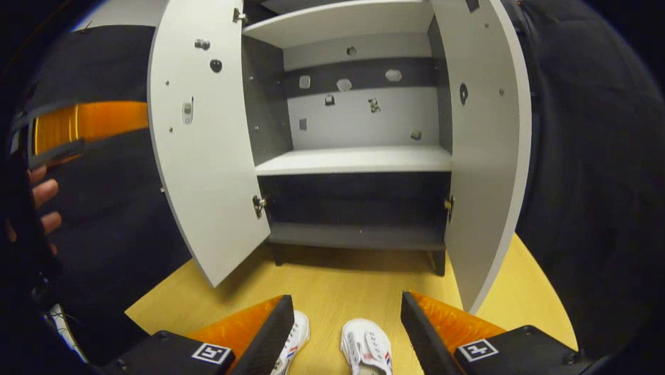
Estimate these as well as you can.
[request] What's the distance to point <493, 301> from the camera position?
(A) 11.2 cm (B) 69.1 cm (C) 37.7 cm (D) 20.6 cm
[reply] (C)
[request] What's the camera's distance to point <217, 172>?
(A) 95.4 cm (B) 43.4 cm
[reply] (B)
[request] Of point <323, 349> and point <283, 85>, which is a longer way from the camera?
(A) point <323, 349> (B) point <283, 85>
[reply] (B)
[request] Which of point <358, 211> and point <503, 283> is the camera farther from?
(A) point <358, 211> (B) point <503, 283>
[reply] (A)
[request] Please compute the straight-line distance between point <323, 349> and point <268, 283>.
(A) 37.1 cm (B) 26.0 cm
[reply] (B)
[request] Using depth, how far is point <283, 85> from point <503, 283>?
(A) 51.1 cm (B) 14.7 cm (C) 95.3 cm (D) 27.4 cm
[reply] (C)
